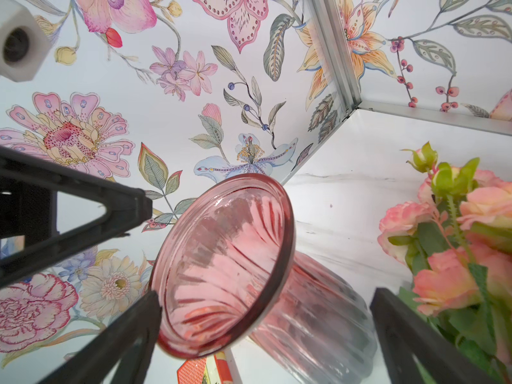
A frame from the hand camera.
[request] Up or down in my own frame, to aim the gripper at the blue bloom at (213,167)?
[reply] down
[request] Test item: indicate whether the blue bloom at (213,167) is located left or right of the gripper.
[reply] left
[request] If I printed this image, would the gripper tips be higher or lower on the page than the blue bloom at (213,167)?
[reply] lower
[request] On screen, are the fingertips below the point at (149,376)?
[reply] no
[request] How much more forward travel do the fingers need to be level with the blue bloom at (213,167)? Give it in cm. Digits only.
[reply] 34.2
